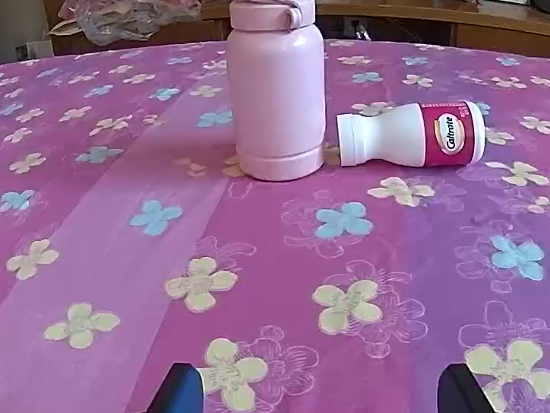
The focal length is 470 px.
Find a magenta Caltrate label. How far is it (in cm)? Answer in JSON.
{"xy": [453, 134], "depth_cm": 31.9}
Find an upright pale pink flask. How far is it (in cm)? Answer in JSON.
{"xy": [276, 66], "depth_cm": 28.3}
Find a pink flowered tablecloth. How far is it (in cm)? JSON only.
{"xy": [90, 218], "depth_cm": 31.0}
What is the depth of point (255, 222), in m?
0.299
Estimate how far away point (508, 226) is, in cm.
29.1
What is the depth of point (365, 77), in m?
0.526
